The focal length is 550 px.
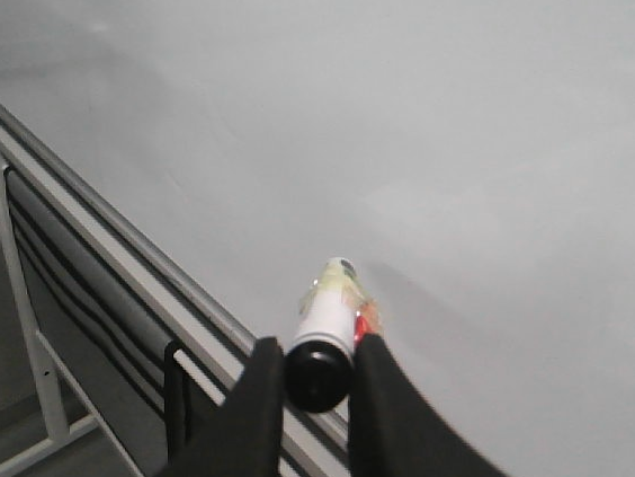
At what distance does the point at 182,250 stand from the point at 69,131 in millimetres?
183

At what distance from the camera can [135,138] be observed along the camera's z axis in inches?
16.43

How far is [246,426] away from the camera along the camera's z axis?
80 mm

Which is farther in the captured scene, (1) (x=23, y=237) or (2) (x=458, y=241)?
(1) (x=23, y=237)

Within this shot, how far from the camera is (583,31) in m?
0.174

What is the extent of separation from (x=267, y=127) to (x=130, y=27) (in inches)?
5.65

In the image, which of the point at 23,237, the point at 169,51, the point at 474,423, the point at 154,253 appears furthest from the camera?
the point at 23,237

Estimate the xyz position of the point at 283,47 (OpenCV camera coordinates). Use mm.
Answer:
(-17, -95, 274)

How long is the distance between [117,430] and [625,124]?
732 millimetres

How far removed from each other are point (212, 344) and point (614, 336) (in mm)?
317

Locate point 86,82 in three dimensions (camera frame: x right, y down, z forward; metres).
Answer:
(-0.186, -0.125, 0.447)

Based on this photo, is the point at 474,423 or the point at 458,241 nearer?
the point at 458,241

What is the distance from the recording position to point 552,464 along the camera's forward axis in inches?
9.51

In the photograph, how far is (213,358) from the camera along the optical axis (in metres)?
0.439

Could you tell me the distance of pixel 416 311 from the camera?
0.883ft

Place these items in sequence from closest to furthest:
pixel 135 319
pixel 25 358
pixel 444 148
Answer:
pixel 444 148 < pixel 135 319 < pixel 25 358

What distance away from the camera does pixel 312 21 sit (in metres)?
0.254

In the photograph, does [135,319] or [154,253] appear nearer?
[154,253]

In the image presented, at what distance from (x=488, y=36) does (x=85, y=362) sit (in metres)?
0.703

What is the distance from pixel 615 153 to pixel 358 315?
10.7 cm

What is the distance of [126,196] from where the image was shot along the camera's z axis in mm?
466

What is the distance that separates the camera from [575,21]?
0.575ft

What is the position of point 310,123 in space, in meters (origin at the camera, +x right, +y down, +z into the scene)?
(-0.004, -0.058, 0.278)
